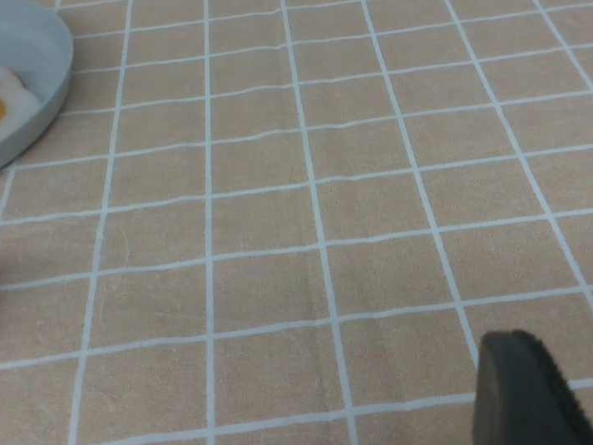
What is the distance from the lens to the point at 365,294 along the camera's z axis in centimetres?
29.8

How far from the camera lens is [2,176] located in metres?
0.37

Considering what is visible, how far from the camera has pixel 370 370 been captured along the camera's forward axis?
27.3 centimetres

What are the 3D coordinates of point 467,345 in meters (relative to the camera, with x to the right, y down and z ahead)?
(0.063, 0.045, 0.278)

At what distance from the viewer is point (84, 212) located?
345mm

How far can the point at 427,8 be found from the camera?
445 millimetres

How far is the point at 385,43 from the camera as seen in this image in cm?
42.4

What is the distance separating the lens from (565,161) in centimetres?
34.2

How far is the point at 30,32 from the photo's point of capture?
1.474 ft

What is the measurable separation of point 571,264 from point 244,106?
0.594 ft

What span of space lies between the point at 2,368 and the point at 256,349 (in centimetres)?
9.7

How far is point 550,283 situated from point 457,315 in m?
0.04

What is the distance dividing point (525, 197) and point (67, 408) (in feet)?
0.67

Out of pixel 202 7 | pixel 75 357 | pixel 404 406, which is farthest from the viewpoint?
pixel 202 7

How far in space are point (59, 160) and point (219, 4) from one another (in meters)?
0.16

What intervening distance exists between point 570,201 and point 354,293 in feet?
0.34

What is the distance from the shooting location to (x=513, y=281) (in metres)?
0.30

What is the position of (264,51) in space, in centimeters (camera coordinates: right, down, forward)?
(-1.8, -9.8, 42.9)

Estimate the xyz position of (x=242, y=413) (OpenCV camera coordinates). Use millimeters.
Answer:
(-19, 67, 265)

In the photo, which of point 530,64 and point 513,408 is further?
point 530,64

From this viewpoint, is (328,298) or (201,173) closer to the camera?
(328,298)

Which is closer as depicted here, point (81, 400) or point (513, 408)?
point (513, 408)

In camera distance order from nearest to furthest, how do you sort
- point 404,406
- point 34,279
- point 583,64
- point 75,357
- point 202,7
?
point 404,406
point 75,357
point 34,279
point 583,64
point 202,7
